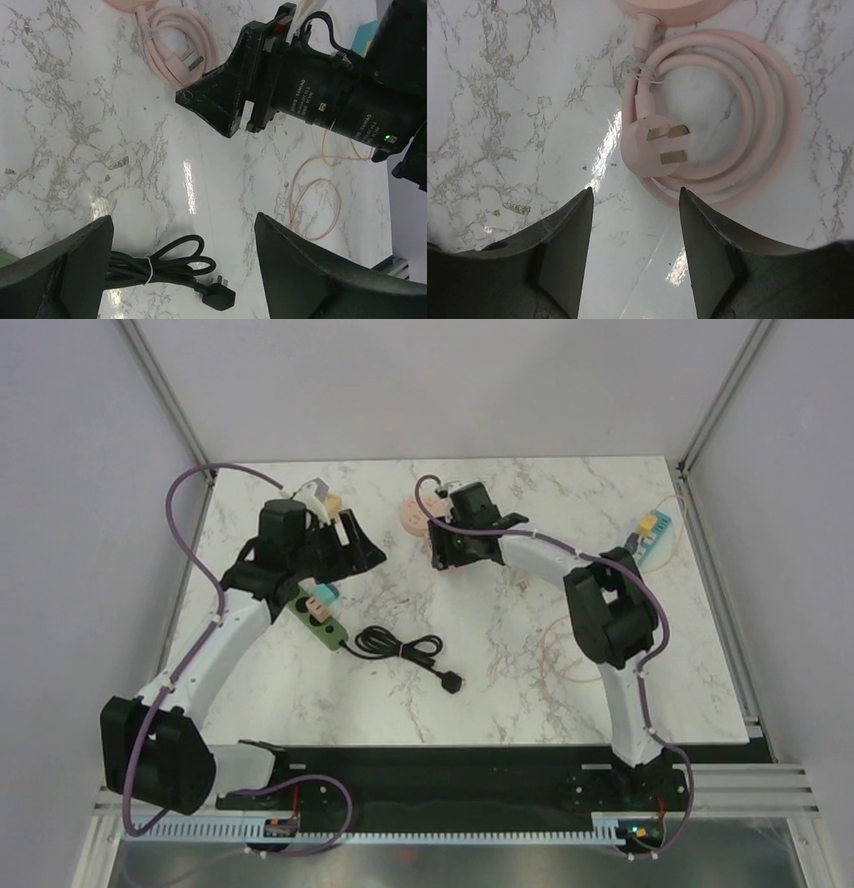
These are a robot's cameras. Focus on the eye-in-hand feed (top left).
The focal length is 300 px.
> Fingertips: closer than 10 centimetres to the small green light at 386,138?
No
